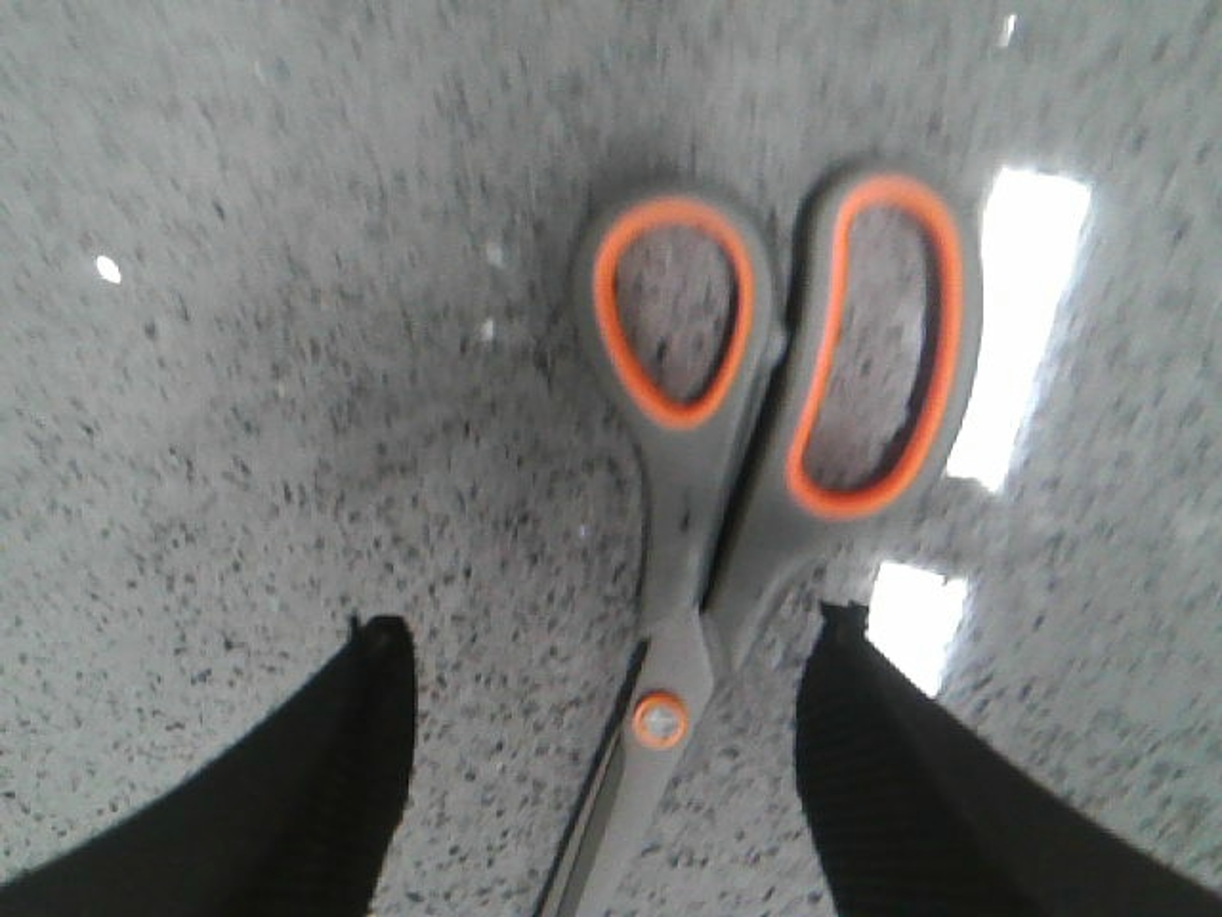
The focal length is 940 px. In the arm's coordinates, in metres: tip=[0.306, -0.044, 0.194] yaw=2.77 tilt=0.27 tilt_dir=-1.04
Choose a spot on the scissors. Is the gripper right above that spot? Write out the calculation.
Scissors: at (739, 514)
Going straight down, the gripper lands at: (681, 517)
Gap right in the picture ≈ 0.012 m
Gap up in the picture ≈ 0.002 m
Picture right, in the arm's axes = (cos(yaw), sin(yaw)) = (cos(2.77), sin(2.77)) = (-0.932, 0.363)
Picture up, in the arm's axes = (-sin(yaw), cos(yaw)) = (-0.363, -0.932)
Move = gap right * picture right + gap up * picture up = 0.012 * (-0.932, 0.363) + 0.002 * (-0.363, -0.932) = (-0.012, 0.002) m
Goal = tip + move = (0.306, -0.044) + (-0.012, 0.002) = (0.294, -0.042) m
Length of the move = sqrt((-0.012)^2 + 0.002^2) = 0.012 m
Lined up (within 0.02 m)? 0.012 < 0.02, so yes
